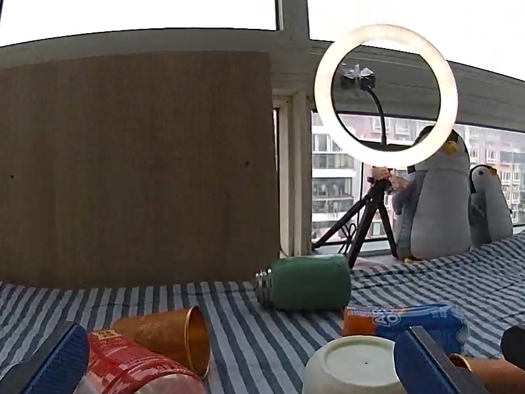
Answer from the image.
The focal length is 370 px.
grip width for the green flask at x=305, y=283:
7.2 centimetres.
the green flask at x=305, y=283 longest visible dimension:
12.6 centimetres.
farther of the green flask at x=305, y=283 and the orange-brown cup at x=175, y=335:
The green flask.
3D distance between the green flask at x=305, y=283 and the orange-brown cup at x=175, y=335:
21.4 centimetres.
